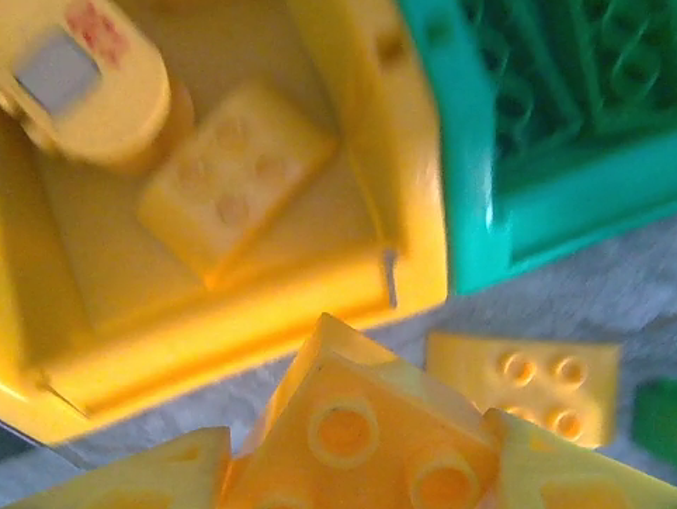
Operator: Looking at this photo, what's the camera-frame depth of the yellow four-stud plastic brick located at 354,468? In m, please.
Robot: about 0.076 m
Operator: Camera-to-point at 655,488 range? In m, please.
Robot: about 0.067 m
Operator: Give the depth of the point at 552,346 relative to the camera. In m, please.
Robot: about 0.169 m
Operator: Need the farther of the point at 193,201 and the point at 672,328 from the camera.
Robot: the point at 672,328
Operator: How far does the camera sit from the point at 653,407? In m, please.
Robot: about 0.179 m
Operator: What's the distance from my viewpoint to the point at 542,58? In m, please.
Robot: about 0.163 m
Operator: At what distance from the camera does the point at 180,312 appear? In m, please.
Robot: about 0.145 m
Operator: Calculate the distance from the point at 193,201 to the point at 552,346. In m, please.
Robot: about 0.117 m
